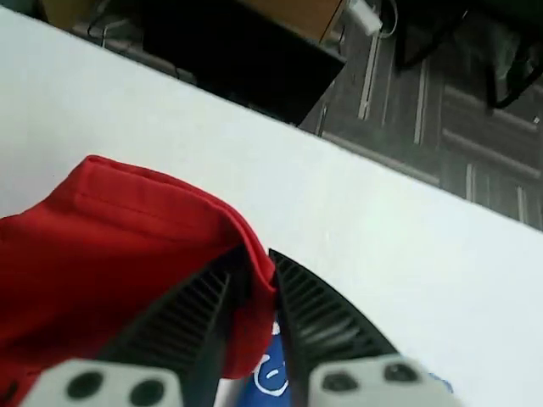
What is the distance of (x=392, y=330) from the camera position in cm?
33.8

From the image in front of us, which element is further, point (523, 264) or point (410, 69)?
point (410, 69)

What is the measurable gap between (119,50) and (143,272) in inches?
44.04

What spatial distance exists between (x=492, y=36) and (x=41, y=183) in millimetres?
1647

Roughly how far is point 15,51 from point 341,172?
1.038 ft

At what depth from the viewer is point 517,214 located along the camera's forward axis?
1278 mm

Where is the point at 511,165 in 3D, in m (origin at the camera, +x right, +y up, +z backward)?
(0.816, 0.134, -1.355)

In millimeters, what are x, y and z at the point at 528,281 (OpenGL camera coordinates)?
(255, -80, -393)

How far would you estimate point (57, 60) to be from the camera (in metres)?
0.345

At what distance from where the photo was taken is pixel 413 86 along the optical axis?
54.02 inches

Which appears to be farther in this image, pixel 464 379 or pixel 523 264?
pixel 523 264

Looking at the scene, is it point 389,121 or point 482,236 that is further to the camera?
point 389,121

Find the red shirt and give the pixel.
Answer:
(111, 255)

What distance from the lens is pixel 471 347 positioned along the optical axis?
352 mm

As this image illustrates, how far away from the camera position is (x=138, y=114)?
0.346 metres

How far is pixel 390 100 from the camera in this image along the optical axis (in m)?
1.316

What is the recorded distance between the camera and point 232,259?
12.5cm

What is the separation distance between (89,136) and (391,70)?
1254mm
